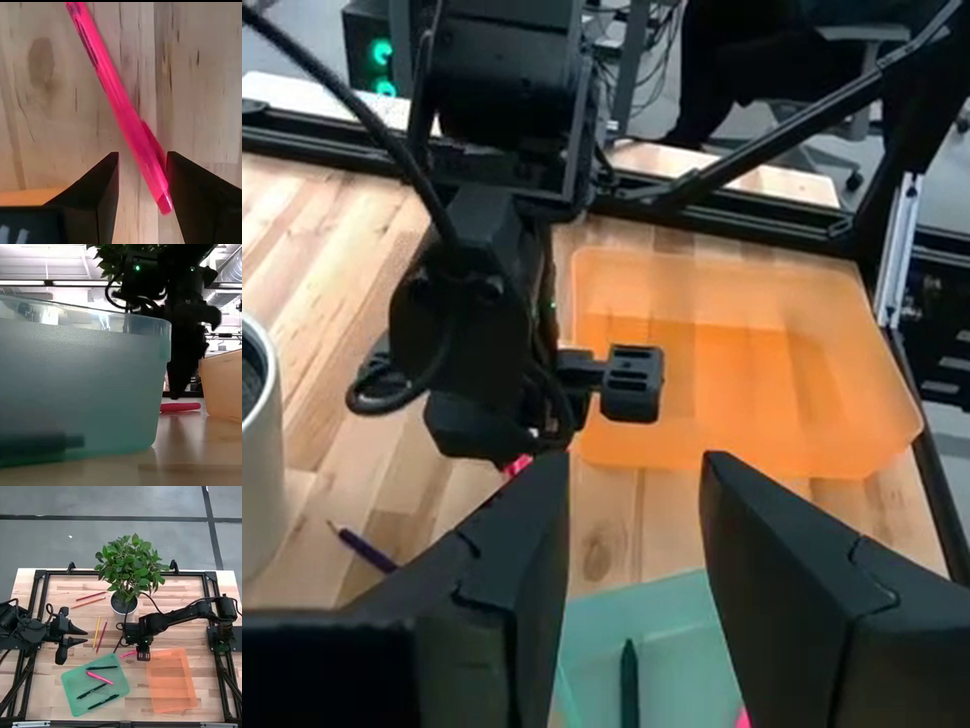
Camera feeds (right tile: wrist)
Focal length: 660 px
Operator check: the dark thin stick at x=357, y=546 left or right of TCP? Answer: Left.
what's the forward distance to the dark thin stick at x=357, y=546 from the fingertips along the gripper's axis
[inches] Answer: ~10.1 inches.
